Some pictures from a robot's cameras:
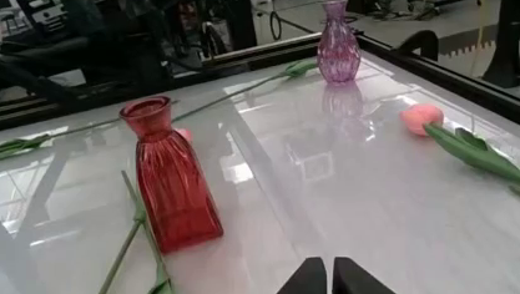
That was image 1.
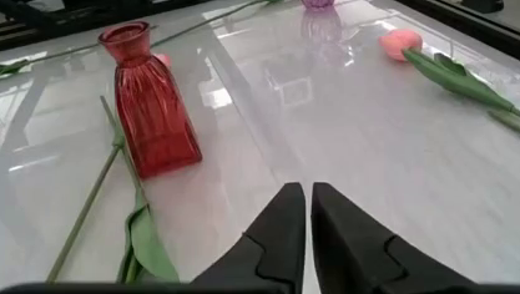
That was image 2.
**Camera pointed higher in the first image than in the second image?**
Yes.

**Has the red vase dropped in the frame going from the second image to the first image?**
Yes.

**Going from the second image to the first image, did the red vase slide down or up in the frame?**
Down.

